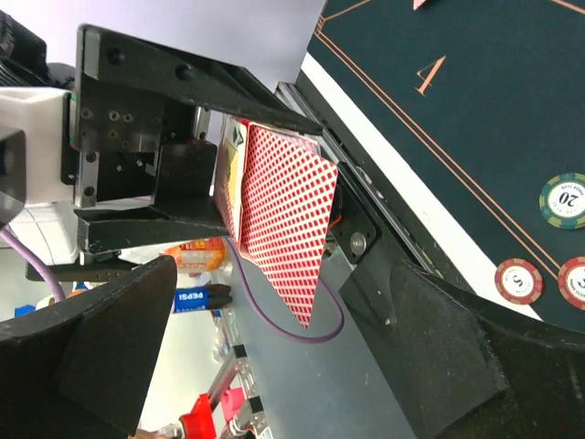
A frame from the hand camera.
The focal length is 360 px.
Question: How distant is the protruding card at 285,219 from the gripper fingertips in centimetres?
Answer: About 2.0 cm

